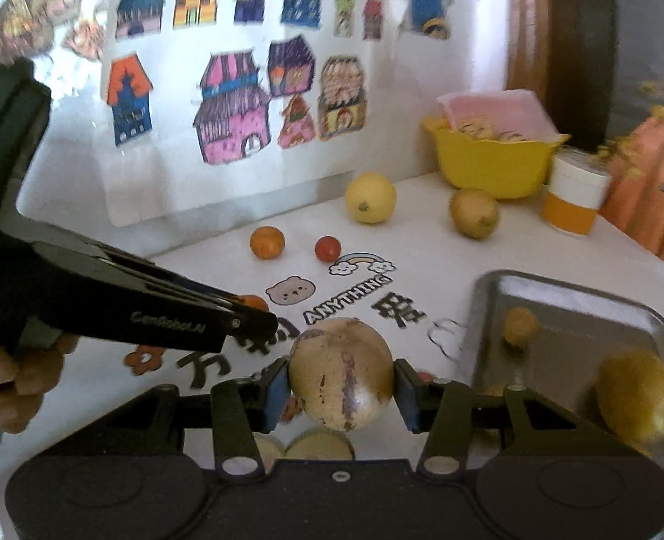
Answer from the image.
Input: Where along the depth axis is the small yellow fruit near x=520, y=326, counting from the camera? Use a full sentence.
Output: The z-distance from the camera to the small yellow fruit near x=520, y=326 is 207 mm.
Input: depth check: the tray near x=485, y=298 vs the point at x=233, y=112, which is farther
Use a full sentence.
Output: Between the tray near x=485, y=298 and the point at x=233, y=112, the greater distance from the camera belongs to the point at x=233, y=112.
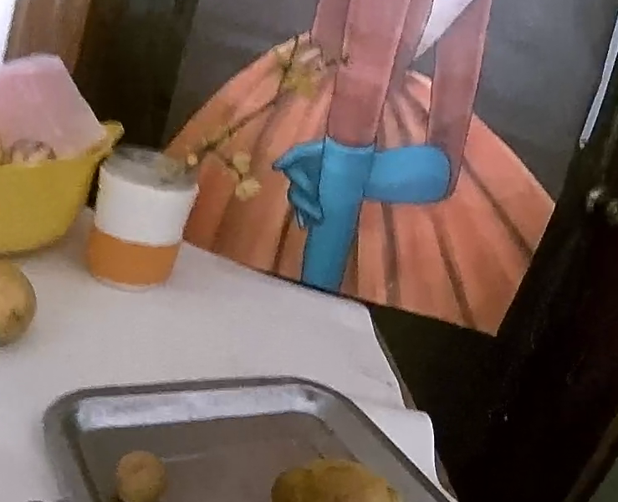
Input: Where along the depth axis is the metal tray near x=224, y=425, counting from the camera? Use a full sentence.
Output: The z-distance from the camera to the metal tray near x=224, y=425 is 363 mm.
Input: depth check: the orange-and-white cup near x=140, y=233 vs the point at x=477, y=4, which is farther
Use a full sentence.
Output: Between the orange-and-white cup near x=140, y=233 and the point at x=477, y=4, the greater distance from the camera belongs to the point at x=477, y=4.
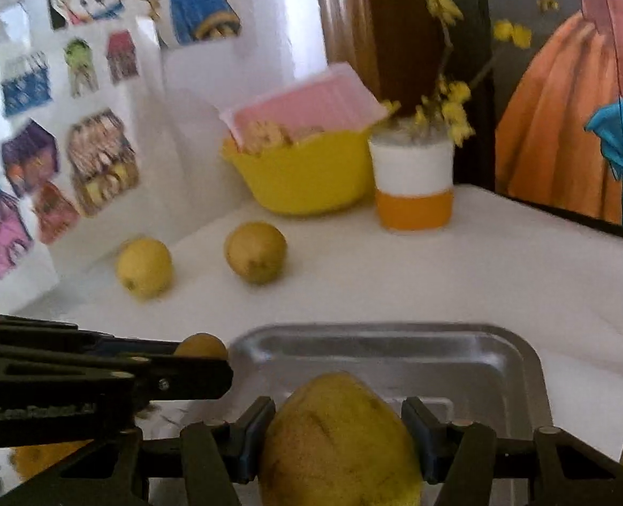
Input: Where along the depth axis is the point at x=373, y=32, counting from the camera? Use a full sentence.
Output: The z-distance from the camera to the point at x=373, y=32 is 466 mm.
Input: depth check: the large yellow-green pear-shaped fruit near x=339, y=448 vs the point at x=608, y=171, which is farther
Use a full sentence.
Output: Between the large yellow-green pear-shaped fruit near x=339, y=448 and the point at x=608, y=171, the greater distance from the camera belongs to the point at x=608, y=171.
